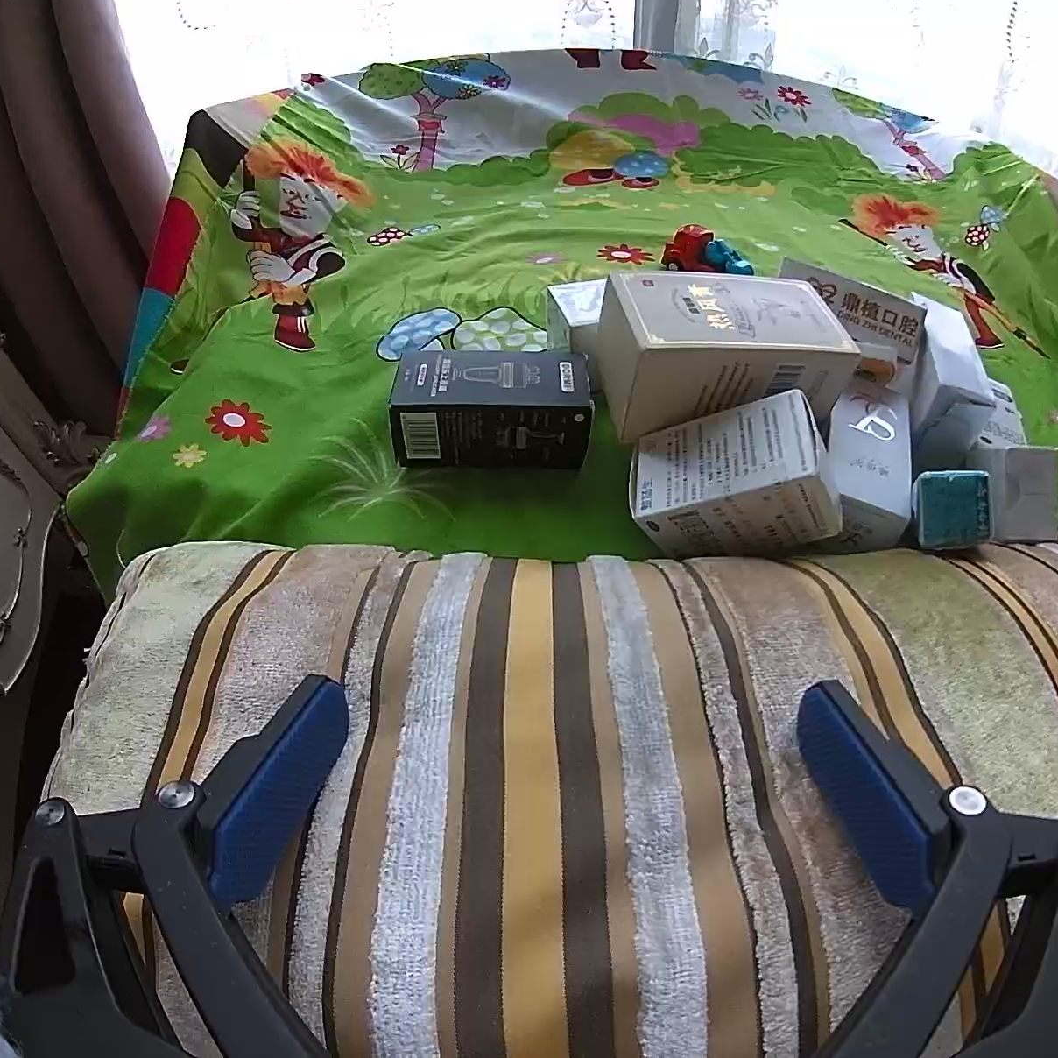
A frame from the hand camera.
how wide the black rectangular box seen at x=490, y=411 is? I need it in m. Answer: 0.052 meters
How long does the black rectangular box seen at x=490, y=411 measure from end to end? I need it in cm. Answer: 8.2 centimeters
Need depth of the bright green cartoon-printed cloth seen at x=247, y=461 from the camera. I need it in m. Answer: 0.222 meters
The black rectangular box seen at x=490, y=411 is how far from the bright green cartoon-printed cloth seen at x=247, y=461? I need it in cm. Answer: 12.2 centimeters
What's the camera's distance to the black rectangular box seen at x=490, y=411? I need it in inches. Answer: 8.3 inches
